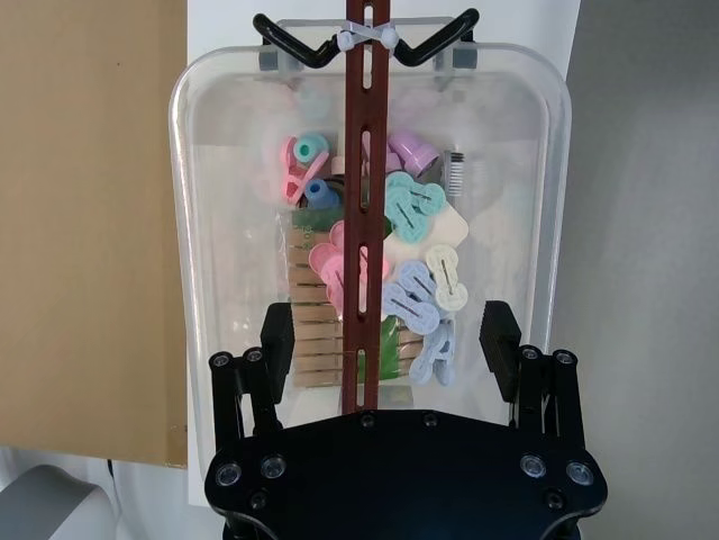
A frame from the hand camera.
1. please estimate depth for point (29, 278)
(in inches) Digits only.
17.6
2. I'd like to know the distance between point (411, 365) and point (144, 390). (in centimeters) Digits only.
29.2
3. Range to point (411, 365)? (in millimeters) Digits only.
388
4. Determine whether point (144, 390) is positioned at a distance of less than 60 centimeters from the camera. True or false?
True
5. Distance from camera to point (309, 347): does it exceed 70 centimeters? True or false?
False
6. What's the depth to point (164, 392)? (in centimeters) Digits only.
46.8
